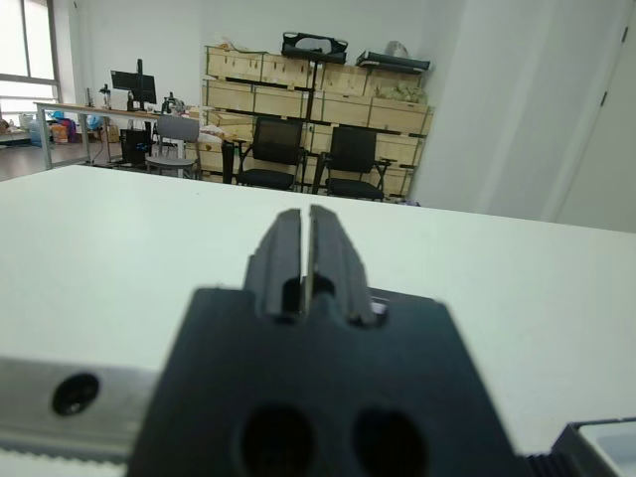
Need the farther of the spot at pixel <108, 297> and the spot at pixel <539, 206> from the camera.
the spot at pixel <539, 206>
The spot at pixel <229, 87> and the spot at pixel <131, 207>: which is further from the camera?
the spot at pixel <229, 87>
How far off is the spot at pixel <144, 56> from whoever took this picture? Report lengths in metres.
roughly 3.40 metres
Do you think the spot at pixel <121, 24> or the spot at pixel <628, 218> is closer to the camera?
the spot at pixel <628, 218>
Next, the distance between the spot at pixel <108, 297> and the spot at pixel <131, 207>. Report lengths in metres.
roughly 0.24 metres
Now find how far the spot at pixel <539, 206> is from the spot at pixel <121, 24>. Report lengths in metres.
roughly 4.66 metres
